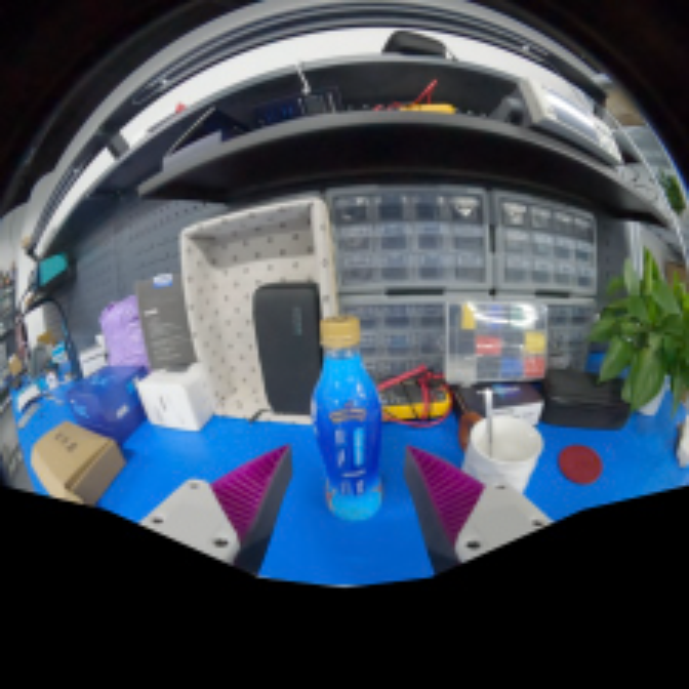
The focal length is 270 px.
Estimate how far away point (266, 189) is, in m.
0.495
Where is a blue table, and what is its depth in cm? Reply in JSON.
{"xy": [346, 545], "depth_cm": 22.7}
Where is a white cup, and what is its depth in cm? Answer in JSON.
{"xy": [502, 447], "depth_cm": 23.1}
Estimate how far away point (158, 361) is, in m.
0.502
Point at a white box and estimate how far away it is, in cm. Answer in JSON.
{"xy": [176, 395], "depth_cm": 41.4}
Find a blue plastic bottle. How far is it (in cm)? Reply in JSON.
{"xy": [352, 429], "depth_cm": 20.7}
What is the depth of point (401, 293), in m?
0.471
